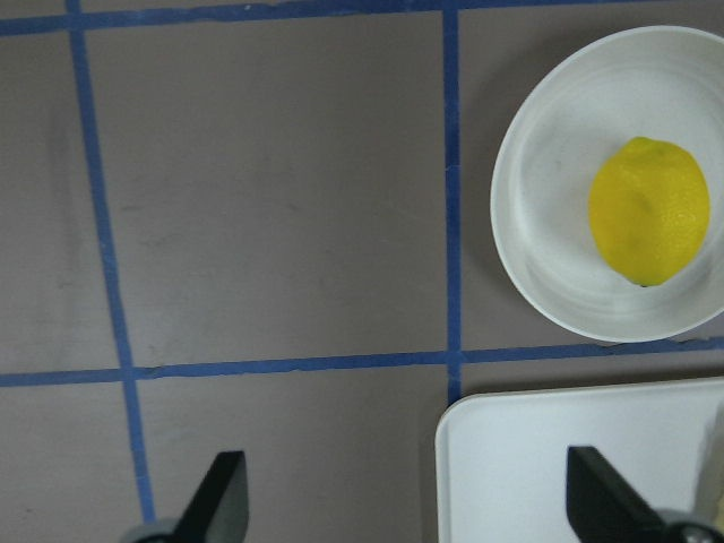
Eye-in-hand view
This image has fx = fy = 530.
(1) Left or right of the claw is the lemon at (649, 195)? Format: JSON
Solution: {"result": "right"}
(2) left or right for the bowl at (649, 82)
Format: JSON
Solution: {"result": "right"}
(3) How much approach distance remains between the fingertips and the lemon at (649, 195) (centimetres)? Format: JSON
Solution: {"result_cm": 14.4}
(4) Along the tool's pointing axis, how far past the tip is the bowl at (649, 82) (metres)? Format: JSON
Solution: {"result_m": 0.196}
